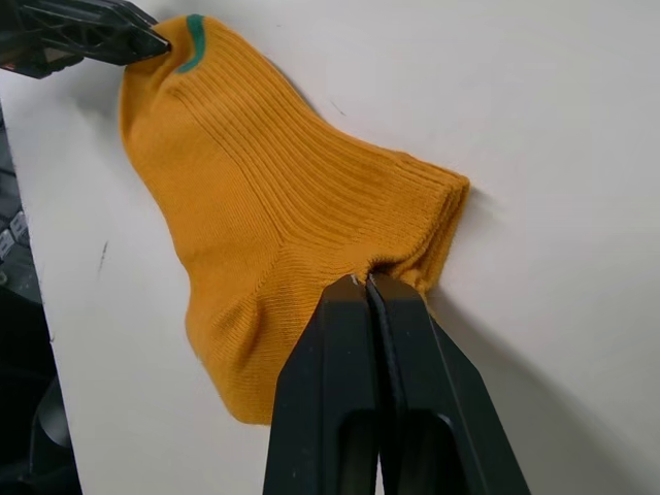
Operator: Check which of the spot at pixel (627, 357) and the spot at pixel (45, 33) is farther from the camera.
Robot: The spot at pixel (45, 33).
Operator: how far is the spot at pixel (258, 373) from the spot at pixel (627, 357) in real life
No need to be exact.
Robot: 9 cm.
Operator: I need the actual distance from the spot at pixel (581, 358) to the spot at pixel (45, 33), not the on-screen one. No need to be exact.
Robot: 26 cm.
Operator: Which is closer: the spot at pixel (177, 55), the spot at pixel (581, 358)?
Robot: The spot at pixel (581, 358).
Operator: How far away does the spot at pixel (319, 244) sit from the point where this was shot? No need to be exact.
Robot: 12 cm.
